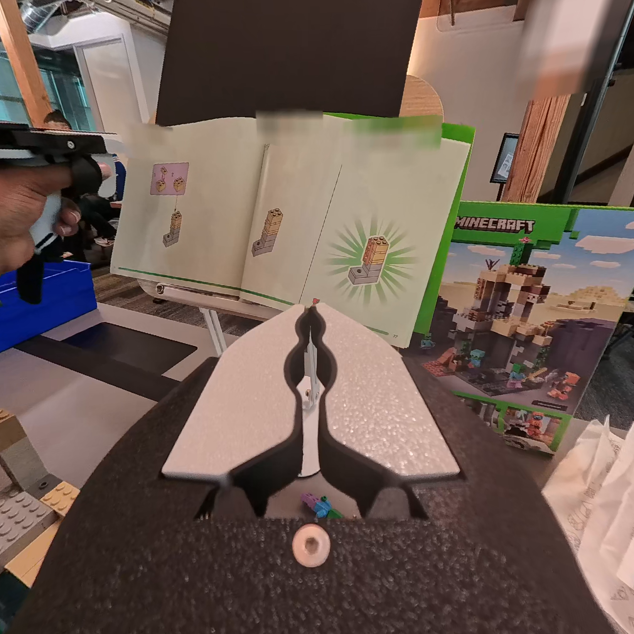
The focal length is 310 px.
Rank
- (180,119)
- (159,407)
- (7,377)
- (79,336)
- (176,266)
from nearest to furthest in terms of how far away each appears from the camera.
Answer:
(159,407), (176,266), (180,119), (7,377), (79,336)

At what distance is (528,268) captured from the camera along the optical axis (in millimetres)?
304

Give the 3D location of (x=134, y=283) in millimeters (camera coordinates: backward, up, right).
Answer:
(-2847, 299, -1696)

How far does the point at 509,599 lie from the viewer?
4.3 cm

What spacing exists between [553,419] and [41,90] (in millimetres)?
5163

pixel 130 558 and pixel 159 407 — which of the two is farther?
pixel 159 407

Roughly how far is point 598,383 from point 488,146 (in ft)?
15.80

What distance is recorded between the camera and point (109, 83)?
14.937 feet

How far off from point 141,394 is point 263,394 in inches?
17.53

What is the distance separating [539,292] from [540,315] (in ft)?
0.08

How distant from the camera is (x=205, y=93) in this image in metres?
0.34

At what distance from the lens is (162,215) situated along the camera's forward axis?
1.128ft

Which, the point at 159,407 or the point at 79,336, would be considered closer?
the point at 159,407

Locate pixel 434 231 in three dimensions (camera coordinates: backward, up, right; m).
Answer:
(-0.266, 0.071, 0.098)

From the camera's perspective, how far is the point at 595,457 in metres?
0.32

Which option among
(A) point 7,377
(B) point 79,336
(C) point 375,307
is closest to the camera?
(C) point 375,307

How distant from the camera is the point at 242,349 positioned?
98mm

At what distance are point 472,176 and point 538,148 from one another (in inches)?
141.17

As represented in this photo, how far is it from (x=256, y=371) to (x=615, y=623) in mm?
319

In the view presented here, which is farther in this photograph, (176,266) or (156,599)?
(176,266)

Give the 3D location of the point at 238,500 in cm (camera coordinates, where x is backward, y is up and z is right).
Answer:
(-5.7, -3.5, -1.5)

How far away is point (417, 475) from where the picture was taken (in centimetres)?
6.3

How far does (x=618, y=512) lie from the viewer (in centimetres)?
26.0
